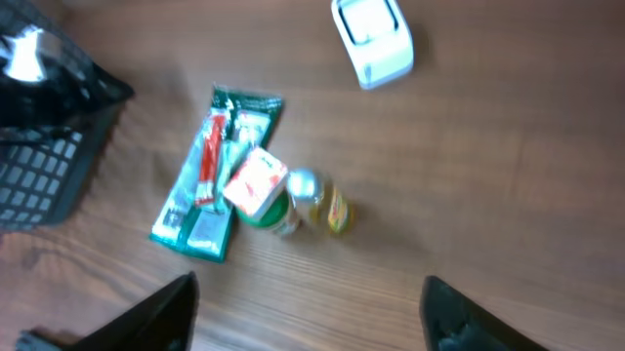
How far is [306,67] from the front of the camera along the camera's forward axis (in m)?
0.561

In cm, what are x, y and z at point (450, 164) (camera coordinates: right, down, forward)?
(19.3, -1.4, 43.1)

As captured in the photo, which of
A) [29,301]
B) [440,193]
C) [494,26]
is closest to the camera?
[440,193]

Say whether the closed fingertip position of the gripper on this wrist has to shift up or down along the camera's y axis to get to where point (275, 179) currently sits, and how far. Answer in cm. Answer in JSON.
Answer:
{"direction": "up", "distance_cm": 2.9}

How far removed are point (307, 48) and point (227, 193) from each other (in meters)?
0.331

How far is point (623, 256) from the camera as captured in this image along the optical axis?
343 mm

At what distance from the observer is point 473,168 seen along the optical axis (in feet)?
1.379

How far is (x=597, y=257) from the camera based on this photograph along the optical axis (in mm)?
349

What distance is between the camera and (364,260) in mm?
421

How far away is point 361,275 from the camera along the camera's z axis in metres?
0.416

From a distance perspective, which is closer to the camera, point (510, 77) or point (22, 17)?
point (510, 77)

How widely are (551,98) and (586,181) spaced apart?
119 millimetres

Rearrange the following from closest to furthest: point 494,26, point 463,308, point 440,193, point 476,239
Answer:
point 463,308 < point 476,239 < point 440,193 < point 494,26

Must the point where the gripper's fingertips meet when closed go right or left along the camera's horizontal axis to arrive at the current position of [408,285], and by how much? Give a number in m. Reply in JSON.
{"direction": "right", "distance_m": 0.125}

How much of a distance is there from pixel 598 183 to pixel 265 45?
556 mm

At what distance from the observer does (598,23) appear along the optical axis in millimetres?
436

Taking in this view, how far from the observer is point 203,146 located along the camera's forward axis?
501 millimetres

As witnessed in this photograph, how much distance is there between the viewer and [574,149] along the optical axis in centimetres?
39.2

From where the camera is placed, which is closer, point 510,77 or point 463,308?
point 463,308

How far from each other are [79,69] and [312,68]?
0.342 m

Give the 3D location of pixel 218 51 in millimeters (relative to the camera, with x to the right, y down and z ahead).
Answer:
(-186, -252, 644)

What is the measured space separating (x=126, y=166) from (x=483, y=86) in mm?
633

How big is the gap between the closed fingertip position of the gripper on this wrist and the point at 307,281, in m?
0.357

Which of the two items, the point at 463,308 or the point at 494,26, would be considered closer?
the point at 463,308

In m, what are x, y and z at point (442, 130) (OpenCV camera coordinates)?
(0.190, -0.064, 0.450)

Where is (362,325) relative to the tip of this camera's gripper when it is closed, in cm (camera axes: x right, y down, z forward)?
(6.7, 15.5, 30.1)

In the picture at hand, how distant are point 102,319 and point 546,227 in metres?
0.658
